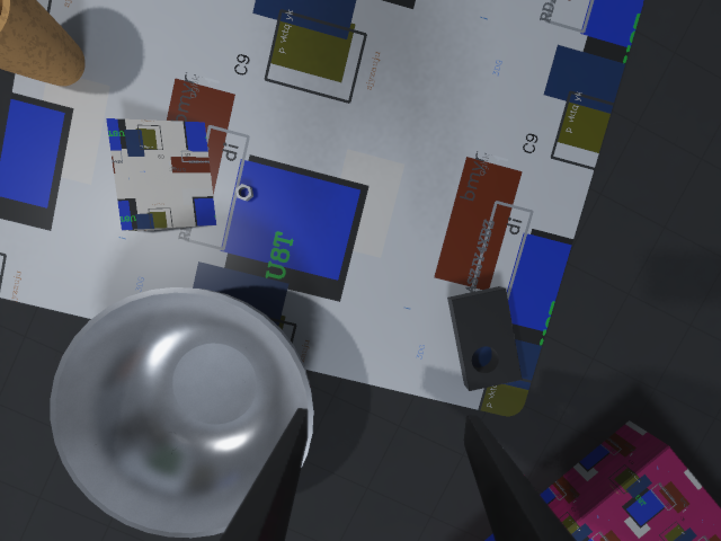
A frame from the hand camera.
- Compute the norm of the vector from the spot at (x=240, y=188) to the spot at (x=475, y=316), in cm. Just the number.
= 18
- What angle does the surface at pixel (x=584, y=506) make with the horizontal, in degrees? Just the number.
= 89
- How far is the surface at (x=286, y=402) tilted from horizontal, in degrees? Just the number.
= 42
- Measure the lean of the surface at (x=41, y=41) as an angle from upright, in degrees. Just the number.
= 9
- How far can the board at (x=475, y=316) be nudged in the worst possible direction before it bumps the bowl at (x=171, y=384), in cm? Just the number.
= 10
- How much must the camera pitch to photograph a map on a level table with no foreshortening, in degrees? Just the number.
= 5
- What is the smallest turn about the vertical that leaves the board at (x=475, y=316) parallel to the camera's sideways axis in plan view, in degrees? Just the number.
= 78
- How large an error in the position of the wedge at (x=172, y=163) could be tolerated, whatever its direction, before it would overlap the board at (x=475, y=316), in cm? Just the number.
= 17
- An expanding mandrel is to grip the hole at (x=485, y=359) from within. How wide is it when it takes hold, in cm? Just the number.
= 2
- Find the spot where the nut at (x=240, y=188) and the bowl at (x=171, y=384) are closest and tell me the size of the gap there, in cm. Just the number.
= 7
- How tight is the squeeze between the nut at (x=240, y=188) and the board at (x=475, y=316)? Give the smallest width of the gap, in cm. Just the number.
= 15
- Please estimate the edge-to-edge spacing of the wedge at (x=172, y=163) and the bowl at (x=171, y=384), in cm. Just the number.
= 5
